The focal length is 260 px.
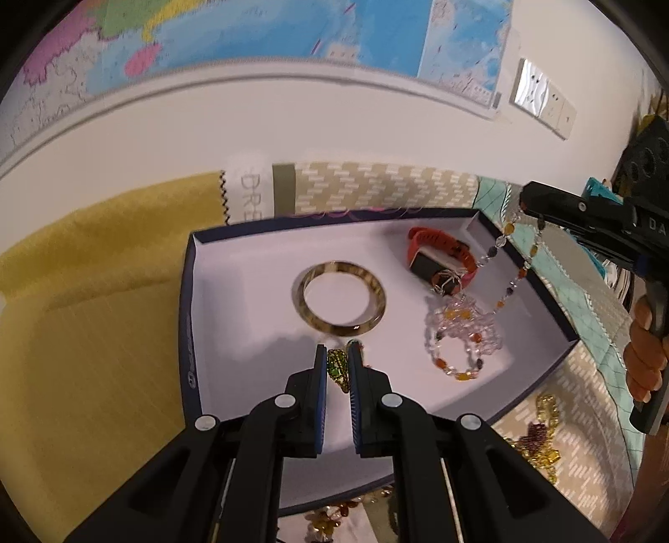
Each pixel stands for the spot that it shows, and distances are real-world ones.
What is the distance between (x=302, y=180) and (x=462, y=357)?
21.6 cm

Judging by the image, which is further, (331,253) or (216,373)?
(331,253)

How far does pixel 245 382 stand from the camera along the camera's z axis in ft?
0.45

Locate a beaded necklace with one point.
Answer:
(461, 334)

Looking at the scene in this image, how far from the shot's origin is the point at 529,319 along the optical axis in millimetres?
199

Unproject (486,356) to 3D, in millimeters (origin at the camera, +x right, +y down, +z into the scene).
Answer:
(116, 52, 168)

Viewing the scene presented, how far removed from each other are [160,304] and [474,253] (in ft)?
0.98

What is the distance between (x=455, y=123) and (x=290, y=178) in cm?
23.0

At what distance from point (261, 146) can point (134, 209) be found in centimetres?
14.5

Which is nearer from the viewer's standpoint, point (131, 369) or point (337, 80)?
point (131, 369)

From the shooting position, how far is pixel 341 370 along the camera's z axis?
14.0cm

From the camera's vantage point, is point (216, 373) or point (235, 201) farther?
point (235, 201)

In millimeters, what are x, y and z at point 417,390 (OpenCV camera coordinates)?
(52, 64, 147)

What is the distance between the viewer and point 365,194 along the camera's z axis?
27.6 centimetres

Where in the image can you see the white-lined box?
[190, 318]

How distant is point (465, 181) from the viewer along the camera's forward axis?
309 mm

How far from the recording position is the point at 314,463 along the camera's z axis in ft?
0.37

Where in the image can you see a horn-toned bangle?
[337, 304]

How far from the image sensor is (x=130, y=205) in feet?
0.61

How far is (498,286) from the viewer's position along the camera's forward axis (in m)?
0.22

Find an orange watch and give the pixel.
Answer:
[438,259]
